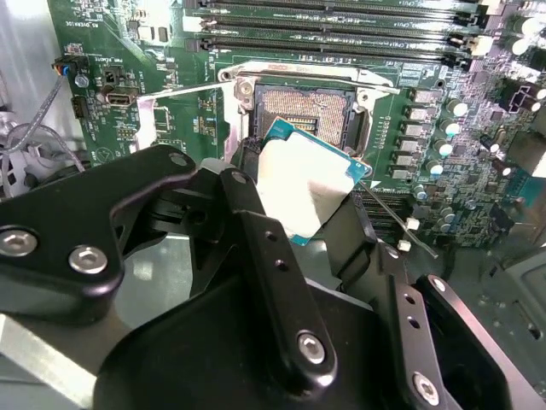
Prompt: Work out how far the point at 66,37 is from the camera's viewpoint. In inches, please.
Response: 7.4

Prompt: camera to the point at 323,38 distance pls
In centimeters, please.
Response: 18.3

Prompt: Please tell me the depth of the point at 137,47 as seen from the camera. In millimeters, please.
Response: 191

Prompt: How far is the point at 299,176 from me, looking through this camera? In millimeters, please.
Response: 144

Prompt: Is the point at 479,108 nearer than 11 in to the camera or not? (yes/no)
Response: Yes.

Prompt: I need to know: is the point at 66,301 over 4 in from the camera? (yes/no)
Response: No.

